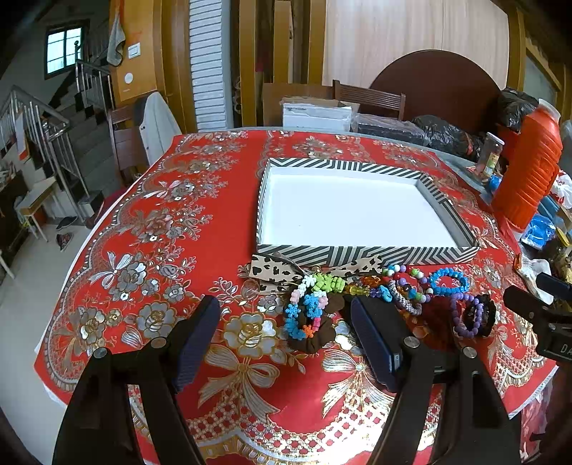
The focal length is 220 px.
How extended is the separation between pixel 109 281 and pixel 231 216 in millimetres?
209

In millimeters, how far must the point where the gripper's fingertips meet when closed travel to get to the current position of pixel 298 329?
66

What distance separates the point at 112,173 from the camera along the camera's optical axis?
1666 millimetres

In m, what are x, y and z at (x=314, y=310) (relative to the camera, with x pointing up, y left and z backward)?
(-0.060, -0.024, -0.182)

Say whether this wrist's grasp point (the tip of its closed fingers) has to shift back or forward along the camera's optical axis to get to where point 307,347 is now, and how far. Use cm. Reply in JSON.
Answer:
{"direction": "forward", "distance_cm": 4.8}

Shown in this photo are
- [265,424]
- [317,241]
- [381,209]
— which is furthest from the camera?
[381,209]

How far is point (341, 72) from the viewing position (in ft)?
3.069

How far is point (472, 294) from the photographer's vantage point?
222mm

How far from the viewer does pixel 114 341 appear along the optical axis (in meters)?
0.170

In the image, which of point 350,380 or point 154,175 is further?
point 154,175

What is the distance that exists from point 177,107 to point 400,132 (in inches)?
43.82

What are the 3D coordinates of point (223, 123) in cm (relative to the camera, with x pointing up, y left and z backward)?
(66.1, 35.4, -108.4)

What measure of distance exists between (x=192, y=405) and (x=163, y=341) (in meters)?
0.133

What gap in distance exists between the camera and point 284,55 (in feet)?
2.673

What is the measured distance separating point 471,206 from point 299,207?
0.424 m

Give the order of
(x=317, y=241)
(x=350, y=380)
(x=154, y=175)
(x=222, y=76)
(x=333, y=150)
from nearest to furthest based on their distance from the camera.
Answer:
(x=350, y=380) → (x=317, y=241) → (x=154, y=175) → (x=333, y=150) → (x=222, y=76)

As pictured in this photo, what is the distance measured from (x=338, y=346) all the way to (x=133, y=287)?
0.248 m

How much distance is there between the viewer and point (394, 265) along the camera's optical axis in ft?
0.838

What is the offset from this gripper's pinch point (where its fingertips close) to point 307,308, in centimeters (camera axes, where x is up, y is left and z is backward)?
(-2.4, -1.9, -5.4)

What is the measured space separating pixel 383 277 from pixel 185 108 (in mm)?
1269

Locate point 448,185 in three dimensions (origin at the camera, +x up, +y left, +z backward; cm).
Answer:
(14.6, -42.7, -45.1)

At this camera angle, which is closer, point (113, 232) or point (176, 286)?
point (176, 286)

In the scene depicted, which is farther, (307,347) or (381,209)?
(381,209)

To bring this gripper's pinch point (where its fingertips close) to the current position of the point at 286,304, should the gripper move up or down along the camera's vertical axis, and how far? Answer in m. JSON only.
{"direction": "down", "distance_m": 0.032}

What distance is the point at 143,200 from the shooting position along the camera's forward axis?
1.176 feet

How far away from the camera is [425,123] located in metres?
0.740

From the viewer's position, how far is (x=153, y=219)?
31.8 cm
